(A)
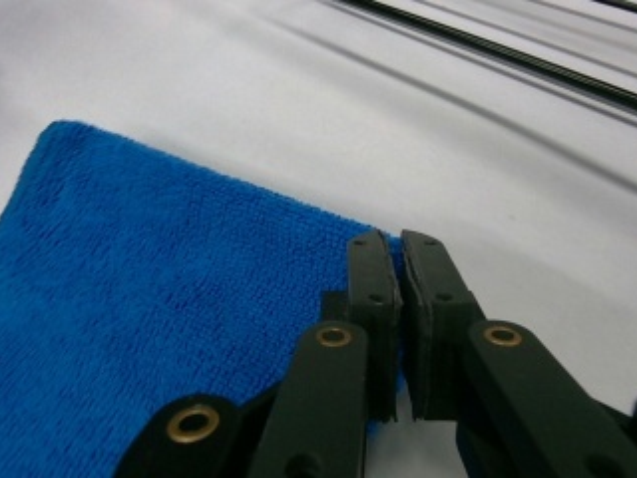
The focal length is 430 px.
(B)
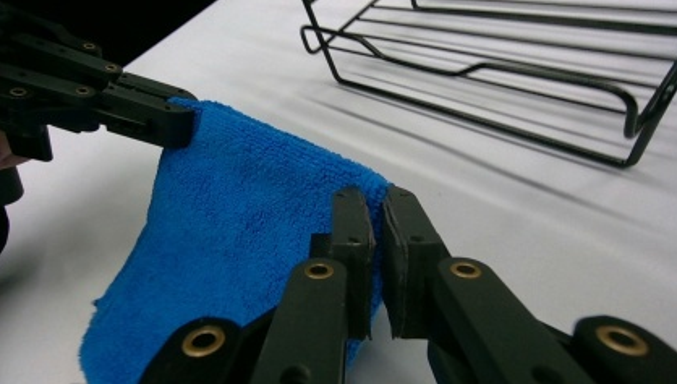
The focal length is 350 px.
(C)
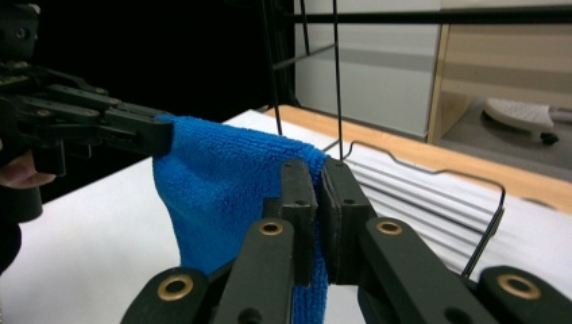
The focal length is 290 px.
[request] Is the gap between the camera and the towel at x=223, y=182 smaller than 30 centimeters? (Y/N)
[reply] Y
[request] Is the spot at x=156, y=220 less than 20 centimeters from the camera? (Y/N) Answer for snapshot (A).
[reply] Y
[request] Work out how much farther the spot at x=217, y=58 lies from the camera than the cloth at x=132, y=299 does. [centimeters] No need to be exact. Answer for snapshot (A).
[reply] 7
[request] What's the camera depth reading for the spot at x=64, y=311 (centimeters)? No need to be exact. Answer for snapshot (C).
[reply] 31
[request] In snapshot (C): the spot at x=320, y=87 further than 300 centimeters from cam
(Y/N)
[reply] N
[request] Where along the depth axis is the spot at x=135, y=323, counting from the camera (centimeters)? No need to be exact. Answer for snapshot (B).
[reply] 17
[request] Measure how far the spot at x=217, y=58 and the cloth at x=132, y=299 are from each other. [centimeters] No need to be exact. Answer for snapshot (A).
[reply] 12
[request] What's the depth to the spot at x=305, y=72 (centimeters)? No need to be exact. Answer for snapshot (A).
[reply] 18
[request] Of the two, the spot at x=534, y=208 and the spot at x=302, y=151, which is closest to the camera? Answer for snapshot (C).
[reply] spot at x=302, y=151
